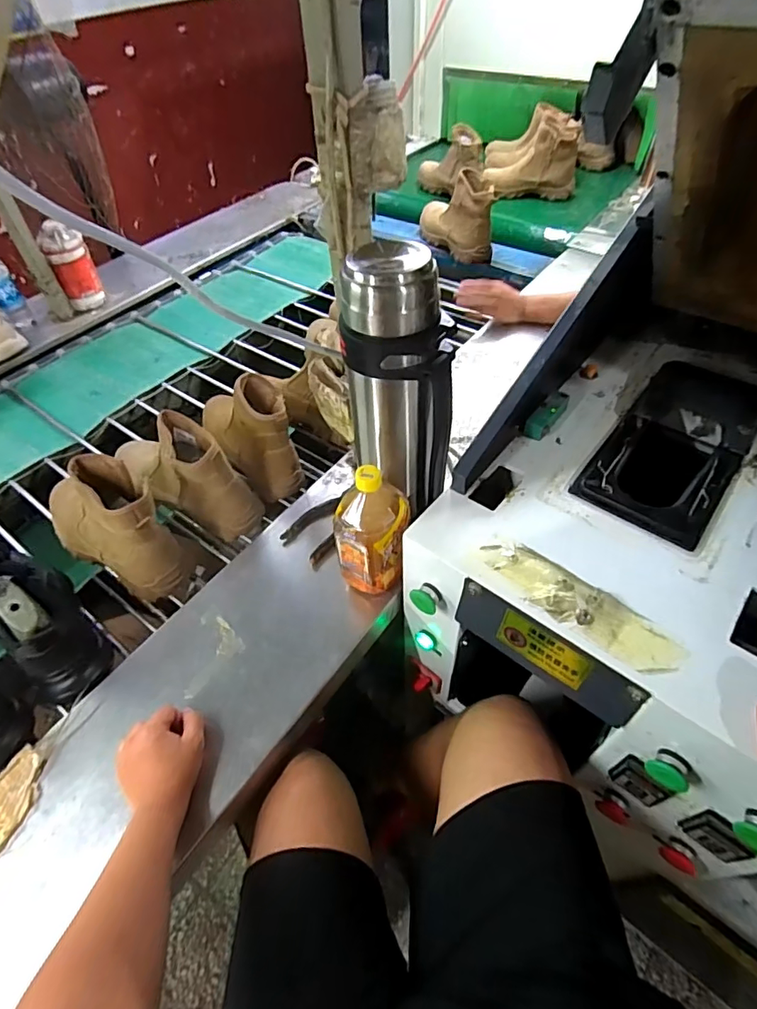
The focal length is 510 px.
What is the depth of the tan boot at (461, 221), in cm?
139.5
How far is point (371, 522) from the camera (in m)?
0.611
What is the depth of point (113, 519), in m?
0.684
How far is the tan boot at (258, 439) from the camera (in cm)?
86.5
